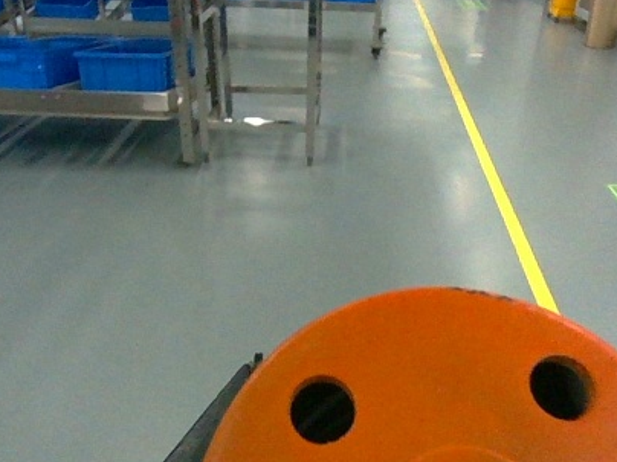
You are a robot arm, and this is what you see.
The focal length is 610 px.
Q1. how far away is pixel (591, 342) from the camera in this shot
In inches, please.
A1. 3.1 inches.

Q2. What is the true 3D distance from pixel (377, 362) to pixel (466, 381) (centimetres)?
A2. 1.1 centimetres.

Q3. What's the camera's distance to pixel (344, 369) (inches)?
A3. 3.2 inches.

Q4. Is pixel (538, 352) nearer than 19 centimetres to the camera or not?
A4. Yes.

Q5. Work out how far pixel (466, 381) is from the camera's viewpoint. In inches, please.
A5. 3.0 inches.

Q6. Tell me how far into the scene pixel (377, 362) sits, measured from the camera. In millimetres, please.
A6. 80 millimetres.

